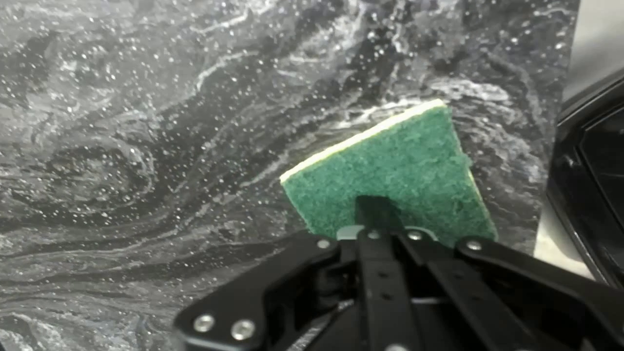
A string stretched from the spot at pixel (25, 73) to the straight-sided sponge located at (390, 168) would measure 18.6 centimetres.
The straight-sided sponge located at (390, 168) appears at a camera distance of 15.9 centimetres.
The range from the camera to the spot at pixel (240, 42) is 15.8 centimetres.
From the camera's viewpoint, the farther of the spot at pixel (418, 321) and the spot at pixel (375, 14) is the spot at pixel (375, 14).
Comparing the spot at pixel (508, 167) and the spot at pixel (21, 321), the more distant object is the spot at pixel (21, 321).
The spot at pixel (393, 21) has a depth from the camera of 14.6 centimetres.
The camera depth at the spot at pixel (25, 73) is 18.0 centimetres.
